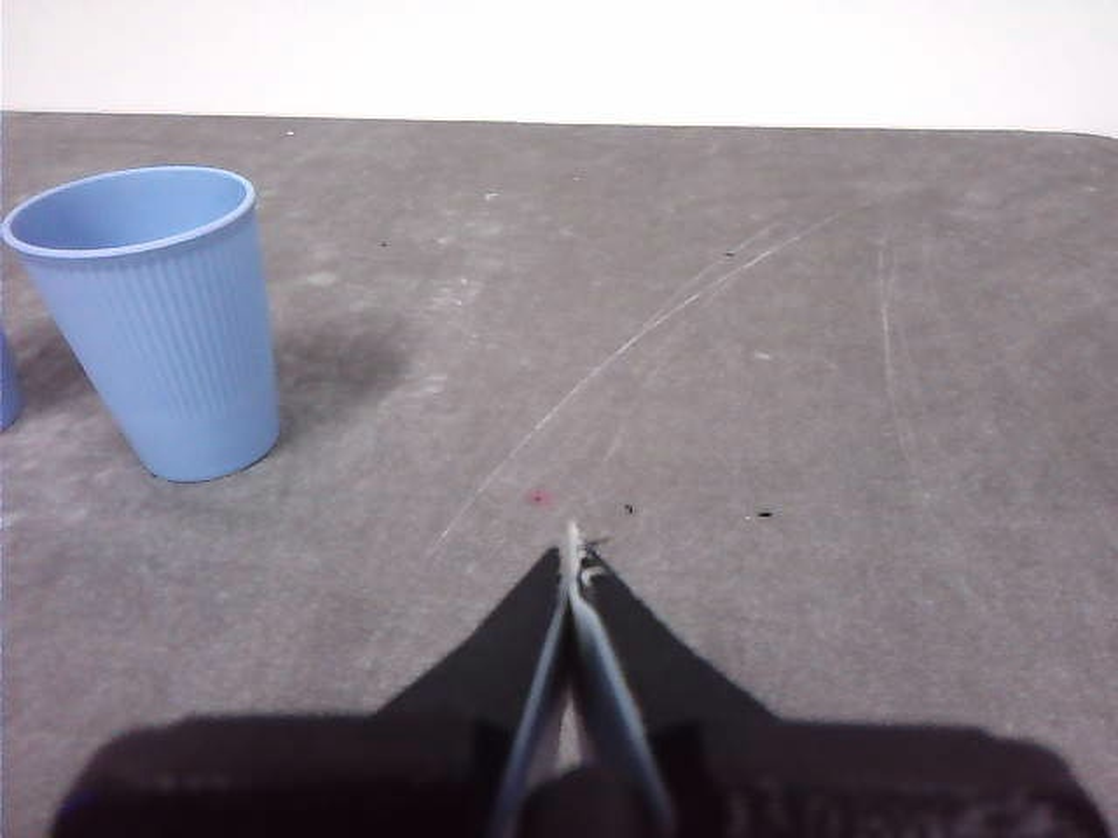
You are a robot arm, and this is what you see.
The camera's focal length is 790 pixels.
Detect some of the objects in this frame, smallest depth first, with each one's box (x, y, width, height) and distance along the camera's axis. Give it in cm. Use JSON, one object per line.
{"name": "blue plastic cup", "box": [2, 166, 278, 316], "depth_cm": 26.2}
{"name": "blue plastic cup", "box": [0, 328, 23, 101], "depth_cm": 34.9}

